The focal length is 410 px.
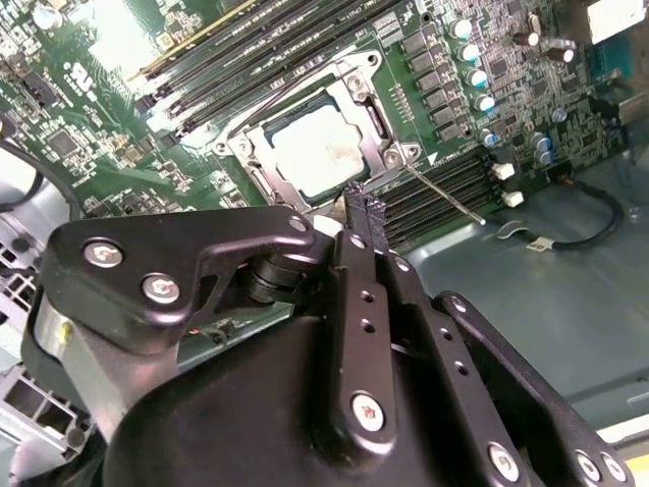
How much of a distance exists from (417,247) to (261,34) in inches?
6.16

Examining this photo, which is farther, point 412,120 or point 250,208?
point 412,120

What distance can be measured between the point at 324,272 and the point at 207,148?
147 mm

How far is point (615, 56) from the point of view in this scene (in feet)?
0.667

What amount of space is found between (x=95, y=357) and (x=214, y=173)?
0.590 ft

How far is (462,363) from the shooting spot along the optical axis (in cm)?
8.5

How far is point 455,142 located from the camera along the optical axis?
0.232m

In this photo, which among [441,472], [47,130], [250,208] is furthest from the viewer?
[47,130]

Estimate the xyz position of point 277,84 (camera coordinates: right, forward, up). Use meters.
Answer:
(-0.024, 0.208, 0.083)

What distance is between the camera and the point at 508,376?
9.7 cm

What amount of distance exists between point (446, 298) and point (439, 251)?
0.489 ft

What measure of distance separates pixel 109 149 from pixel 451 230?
211mm

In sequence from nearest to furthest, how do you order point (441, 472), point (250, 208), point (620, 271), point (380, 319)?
point (441, 472) → point (380, 319) → point (250, 208) → point (620, 271)

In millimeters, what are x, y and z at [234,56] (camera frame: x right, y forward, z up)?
(-44, 199, 93)

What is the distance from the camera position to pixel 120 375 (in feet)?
0.216

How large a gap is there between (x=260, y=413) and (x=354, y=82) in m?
0.183

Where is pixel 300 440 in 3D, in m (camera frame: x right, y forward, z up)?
(-0.004, 0.061, -0.030)

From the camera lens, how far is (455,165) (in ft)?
0.776

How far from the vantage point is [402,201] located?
24.8 cm

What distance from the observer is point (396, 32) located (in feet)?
0.656

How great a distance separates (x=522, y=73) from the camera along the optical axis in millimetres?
214

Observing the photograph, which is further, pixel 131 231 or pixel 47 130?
pixel 47 130

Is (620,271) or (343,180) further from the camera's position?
(343,180)
